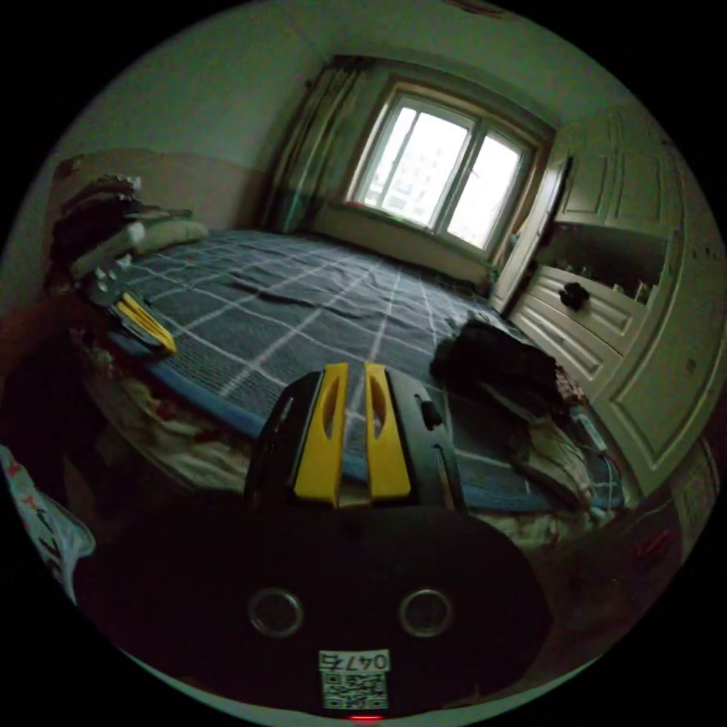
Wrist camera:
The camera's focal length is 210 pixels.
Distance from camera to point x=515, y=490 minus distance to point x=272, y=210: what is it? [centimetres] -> -129.4 cm.
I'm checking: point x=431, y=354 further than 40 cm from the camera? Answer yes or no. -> Yes.
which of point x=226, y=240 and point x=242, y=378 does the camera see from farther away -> Point x=226, y=240.
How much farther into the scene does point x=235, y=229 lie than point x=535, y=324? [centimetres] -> 23.6 cm.
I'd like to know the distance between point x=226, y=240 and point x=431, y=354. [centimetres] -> 142.3 cm.
